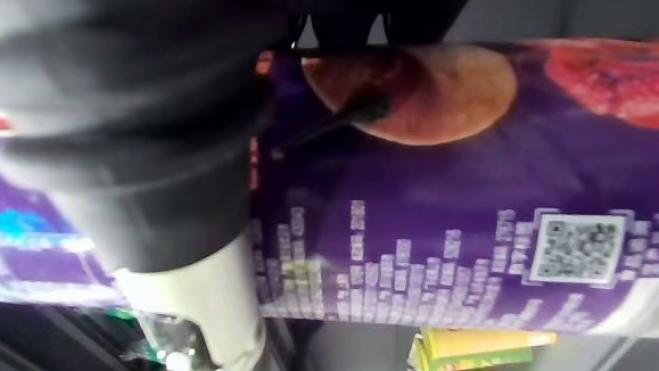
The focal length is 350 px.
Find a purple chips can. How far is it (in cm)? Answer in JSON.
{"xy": [443, 181], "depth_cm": 7.4}
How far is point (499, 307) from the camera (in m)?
0.082
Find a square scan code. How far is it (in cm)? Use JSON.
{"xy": [579, 249], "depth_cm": 7.3}
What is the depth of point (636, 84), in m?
0.074
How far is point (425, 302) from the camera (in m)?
0.083
